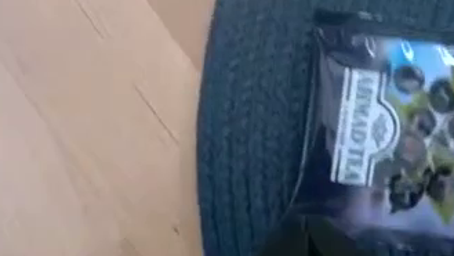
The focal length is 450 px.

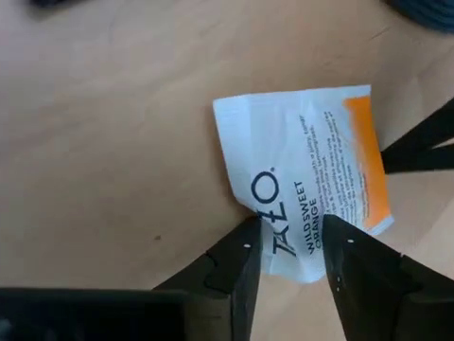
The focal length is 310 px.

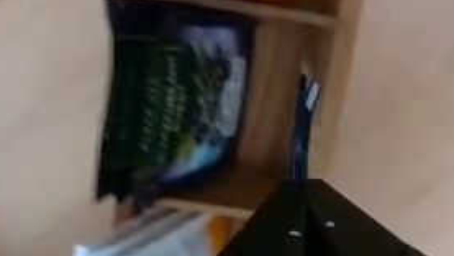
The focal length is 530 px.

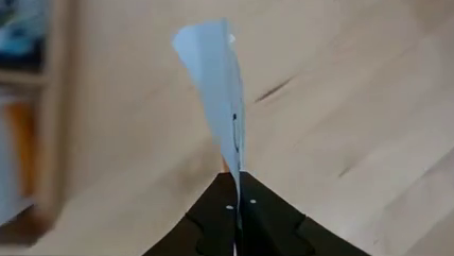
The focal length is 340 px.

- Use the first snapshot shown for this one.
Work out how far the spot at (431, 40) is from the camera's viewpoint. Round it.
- Looks like 0.13 m.
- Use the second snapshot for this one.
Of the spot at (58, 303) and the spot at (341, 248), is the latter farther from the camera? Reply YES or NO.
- YES.
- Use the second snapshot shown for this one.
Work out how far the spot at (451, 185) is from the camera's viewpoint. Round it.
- Roughly 0.16 m from the viewpoint.
